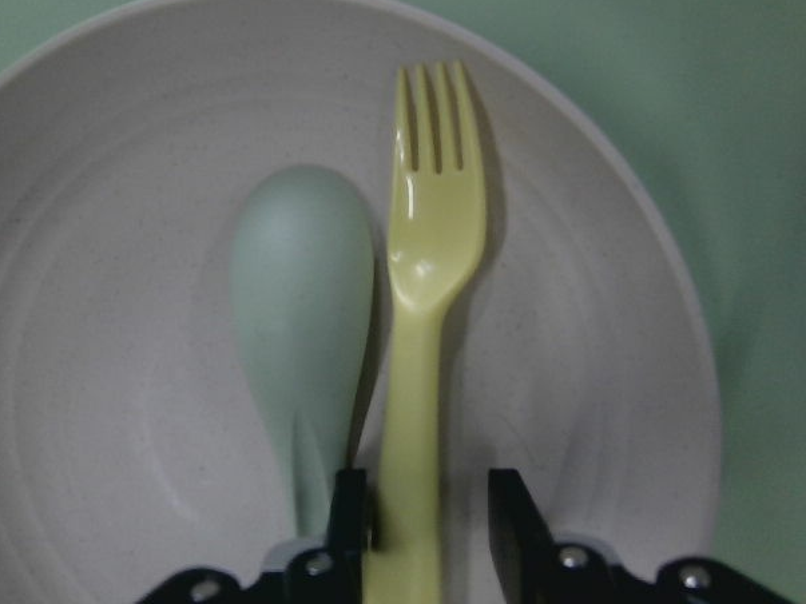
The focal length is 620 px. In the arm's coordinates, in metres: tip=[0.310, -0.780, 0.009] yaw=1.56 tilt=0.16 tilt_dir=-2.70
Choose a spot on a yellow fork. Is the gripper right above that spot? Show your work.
Yellow fork: pixel (425, 230)
Going straight down, the gripper lands at: (427, 508)
Error right in the image ~ 0.002 m
Error up in the image ~ 0.070 m
Image right, in the arm's axes = (cos(yaw), sin(yaw)) = (cos(1.56), sin(1.56)) = (0.011, 1.000)
Image up, in the arm's axes = (-sin(yaw), cos(yaw)) = (-1.000, 0.011)
Move = error right * image right + error up * image up = 0.002 * (0.011, 1.000) + 0.070 * (-1.000, 0.011) = (-0.070, 0.003) m
New position = tip + move = (0.310, -0.780) + (-0.070, 0.003) = (0.240, -0.777) m
Distance to move = sqrt((-0.070)**2 + 0.003**2) = 0.070 m
Lined up (within 0.02 m)? 0.070 >= 0.02, so no
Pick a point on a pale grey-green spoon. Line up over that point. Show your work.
Pale grey-green spoon: pixel (301, 298)
Going straight down, the gripper lands at: (427, 508)
Error right in the image ~ -0.028 m
Error up in the image ~ 0.055 m
Image right, in the arm's axes = (cos(yaw), sin(yaw)) = (cos(1.56), sin(1.56)) = (0.011, 1.000)
Image up, in the arm's axes = (-sin(yaw), cos(yaw)) = (-1.000, 0.011)
Move = error right * image right + error up * image up = -0.028 * (0.011, 1.000) + 0.055 * (-1.000, 0.011) = (-0.055, -0.027) m
New position = tip + move = (0.310, -0.780) + (-0.055, -0.027) = (0.255, -0.807) m
Distance to move = sqrt((-0.055)**2 + (-0.027)**2) = 0.061 m
Lined up to begin with (within 0.02 m)? 0.061 >= 0.02, so no
